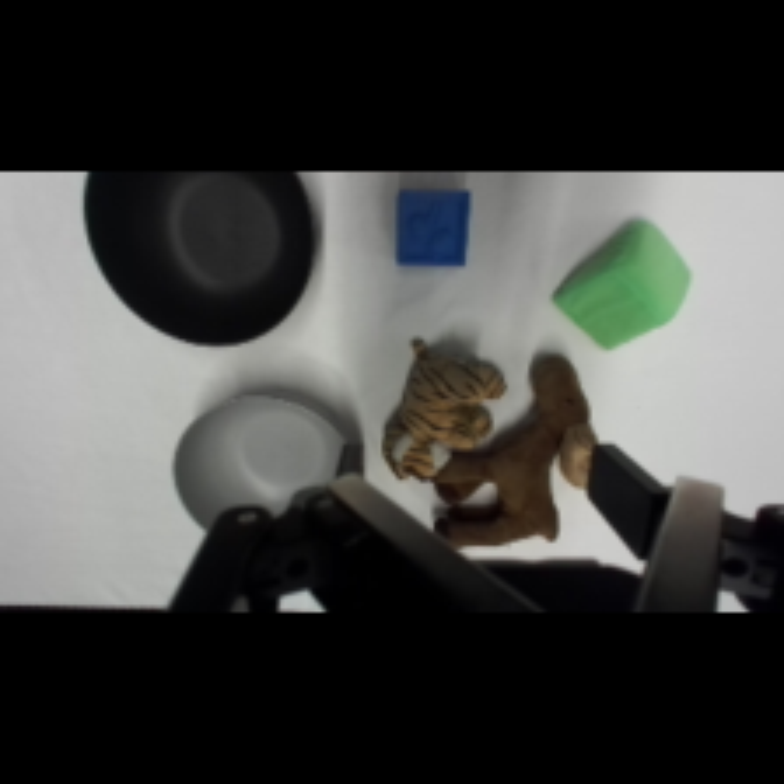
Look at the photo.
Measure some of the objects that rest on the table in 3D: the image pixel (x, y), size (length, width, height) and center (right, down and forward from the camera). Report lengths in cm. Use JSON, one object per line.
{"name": "green block", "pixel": [635, 285], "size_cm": [10.4, 8.2, 4.9], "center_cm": [21.0, -9.5, 37.9]}
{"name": "tiger plush toy", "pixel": [439, 414], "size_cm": [12.7, 9.3, 4.9], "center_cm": [4.9, 2.4, 42.2]}
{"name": "brown stuffed animal", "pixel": [519, 470], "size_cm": [21.1, 12.6, 6.4], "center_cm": [11.7, 6.9, 43.0]}

